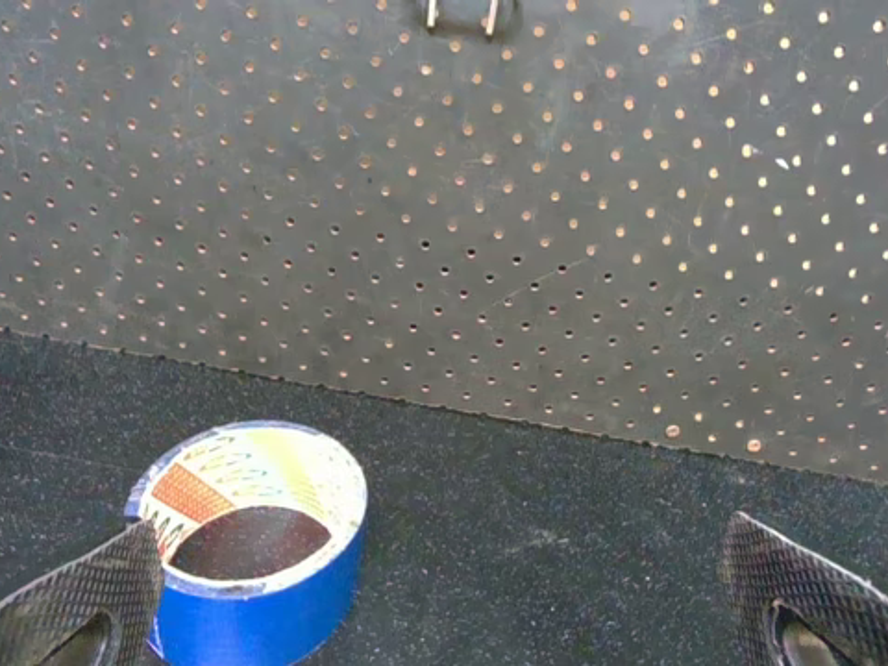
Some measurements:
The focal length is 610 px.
Q1. Looking at the image, is the pegboard at <641, 221> situated on the gripper's left or right?
a. left b. right
A1. b

Q2. Tell me how far the end effector's fingertips are from the tape roll at <250, 498>.
a. 38.0cm b. 21.0cm c. 68.8cm
A2. b

Q3. Is the gripper going to be short of the pegboard at <641, 221> even after moving 30cm in the direction it points?
a. Yes b. No
A3. b

